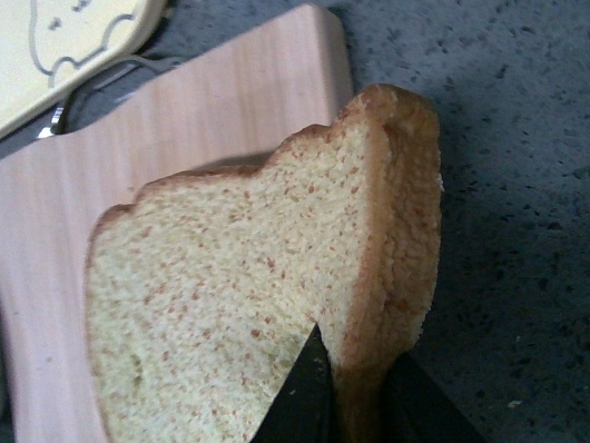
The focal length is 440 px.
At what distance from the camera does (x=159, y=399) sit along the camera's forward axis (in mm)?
142

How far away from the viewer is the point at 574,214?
0.347 feet

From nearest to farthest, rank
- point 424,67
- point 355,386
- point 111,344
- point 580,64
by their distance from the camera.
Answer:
point 355,386
point 580,64
point 424,67
point 111,344

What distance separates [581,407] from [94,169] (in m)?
0.195

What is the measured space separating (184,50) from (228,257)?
100 millimetres

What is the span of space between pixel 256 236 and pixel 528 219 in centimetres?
7.0

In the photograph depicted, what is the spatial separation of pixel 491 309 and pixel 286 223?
0.198 ft

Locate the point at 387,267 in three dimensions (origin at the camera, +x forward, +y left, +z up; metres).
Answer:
(0.080, -0.017, -0.008)

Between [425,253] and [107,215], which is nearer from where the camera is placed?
[425,253]

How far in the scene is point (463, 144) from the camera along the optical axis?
0.393 ft

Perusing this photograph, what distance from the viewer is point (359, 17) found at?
136mm

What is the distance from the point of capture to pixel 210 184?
129 mm

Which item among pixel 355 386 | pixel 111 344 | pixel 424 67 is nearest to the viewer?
pixel 355 386

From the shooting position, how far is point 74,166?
0.671 feet

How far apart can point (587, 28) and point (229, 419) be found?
0.133m

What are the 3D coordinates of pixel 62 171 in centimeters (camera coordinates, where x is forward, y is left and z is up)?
(21.1, 11.0, 2.3)

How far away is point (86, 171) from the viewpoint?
0.199m

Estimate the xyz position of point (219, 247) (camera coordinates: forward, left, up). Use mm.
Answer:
(125, 21, -7)

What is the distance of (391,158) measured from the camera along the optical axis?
0.082 meters

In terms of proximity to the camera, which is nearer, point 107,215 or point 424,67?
point 424,67

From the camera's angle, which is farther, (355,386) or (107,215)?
(107,215)

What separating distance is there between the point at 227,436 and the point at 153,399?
0.036 m

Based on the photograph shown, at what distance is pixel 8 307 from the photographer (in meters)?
0.252
